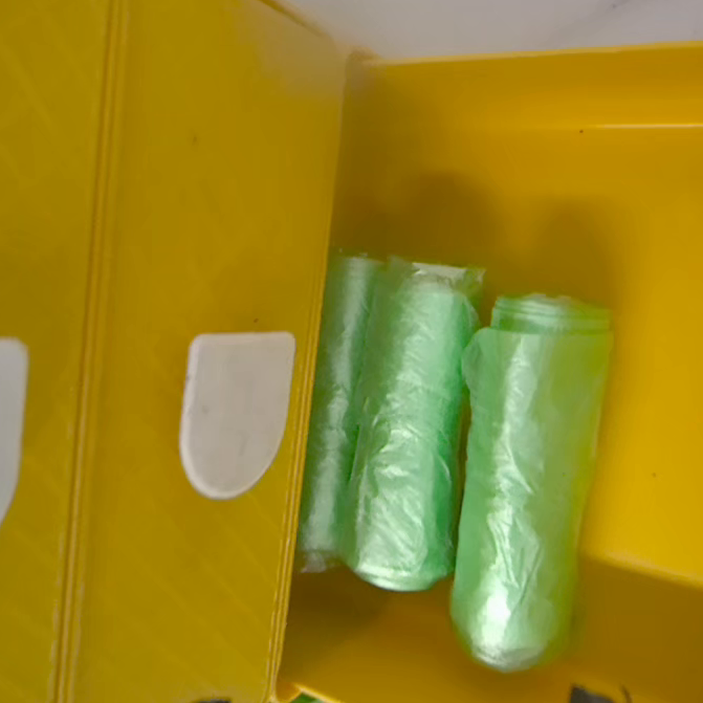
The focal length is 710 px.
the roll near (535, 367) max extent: 0.106 meters
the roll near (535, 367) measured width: 0.037 meters
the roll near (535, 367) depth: 0.200 meters
